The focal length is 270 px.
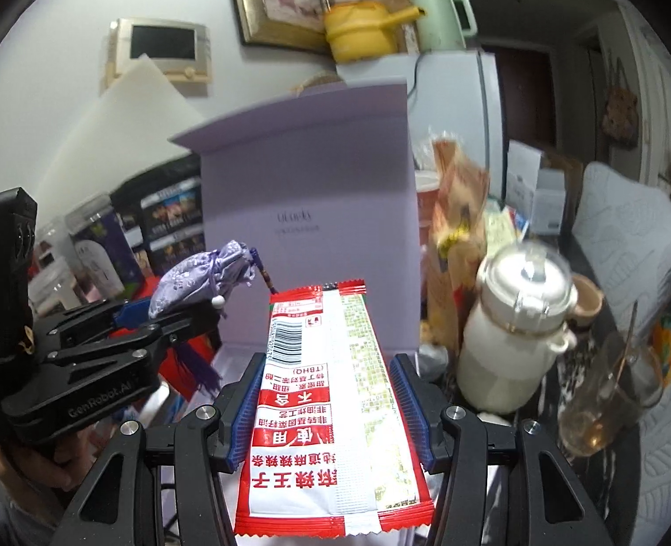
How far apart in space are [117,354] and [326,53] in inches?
41.23

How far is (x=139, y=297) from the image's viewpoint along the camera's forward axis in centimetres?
23.2

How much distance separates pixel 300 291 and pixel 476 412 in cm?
22.2

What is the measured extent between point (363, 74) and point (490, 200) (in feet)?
1.775

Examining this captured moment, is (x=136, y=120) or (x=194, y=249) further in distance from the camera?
(x=136, y=120)

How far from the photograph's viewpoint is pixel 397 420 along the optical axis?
0.257ft

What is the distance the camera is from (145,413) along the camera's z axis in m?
0.181

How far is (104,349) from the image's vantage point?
0.289 feet

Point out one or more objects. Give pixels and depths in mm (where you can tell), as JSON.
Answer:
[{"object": "pouch", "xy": [194, 280], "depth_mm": 138}, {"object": "orange packet", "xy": [460, 214], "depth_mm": 203}, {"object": "white lidded bottle", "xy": [518, 338], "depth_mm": 166}, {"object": "glass", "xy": [610, 395]}]

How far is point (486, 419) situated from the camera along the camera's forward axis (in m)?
0.199

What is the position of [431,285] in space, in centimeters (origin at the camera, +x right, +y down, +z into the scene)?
(8.8, 1.1, 24.1)

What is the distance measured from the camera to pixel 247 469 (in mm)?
63

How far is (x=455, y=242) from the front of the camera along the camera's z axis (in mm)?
202

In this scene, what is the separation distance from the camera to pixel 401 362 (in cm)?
10.4

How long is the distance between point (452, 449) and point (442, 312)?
0.195 metres

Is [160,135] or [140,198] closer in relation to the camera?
[140,198]

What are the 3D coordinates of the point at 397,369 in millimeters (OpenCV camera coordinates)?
(25, 38, 102)

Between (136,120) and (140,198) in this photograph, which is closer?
(140,198)
